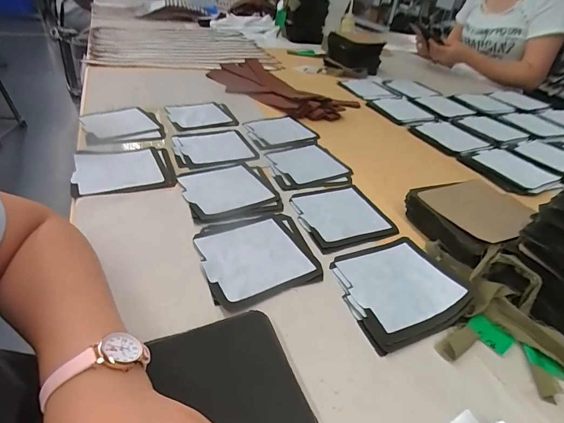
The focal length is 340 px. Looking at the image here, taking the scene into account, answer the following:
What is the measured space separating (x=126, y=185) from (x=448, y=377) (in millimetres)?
483

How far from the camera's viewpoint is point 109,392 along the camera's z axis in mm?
209

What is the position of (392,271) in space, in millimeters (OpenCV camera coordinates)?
(137, 75, 420)

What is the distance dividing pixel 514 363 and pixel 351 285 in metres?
0.177

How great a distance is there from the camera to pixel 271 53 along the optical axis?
1256mm

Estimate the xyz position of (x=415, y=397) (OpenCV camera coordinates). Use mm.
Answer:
(120, 168, 305)

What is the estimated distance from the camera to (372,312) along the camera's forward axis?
1.194ft

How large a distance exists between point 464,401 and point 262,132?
0.578m

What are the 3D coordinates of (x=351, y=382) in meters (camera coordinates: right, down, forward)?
(0.064, 0.157, 0.310)

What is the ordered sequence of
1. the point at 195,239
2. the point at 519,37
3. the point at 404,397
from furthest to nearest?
the point at 519,37 → the point at 195,239 → the point at 404,397

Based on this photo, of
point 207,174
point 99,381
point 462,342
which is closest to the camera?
point 99,381

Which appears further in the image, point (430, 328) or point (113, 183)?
point (113, 183)

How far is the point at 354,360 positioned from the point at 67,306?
25.5 centimetres

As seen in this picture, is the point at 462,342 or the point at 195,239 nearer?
the point at 462,342

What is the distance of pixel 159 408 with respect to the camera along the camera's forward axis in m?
0.213

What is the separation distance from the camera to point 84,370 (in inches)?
8.36

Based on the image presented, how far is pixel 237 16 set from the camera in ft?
5.142

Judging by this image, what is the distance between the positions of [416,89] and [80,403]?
3.460ft

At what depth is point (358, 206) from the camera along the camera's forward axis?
525 millimetres

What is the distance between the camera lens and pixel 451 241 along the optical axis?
0.434 meters

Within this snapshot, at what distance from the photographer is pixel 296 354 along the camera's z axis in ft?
1.065

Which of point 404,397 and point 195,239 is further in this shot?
point 195,239

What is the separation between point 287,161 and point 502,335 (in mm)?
401
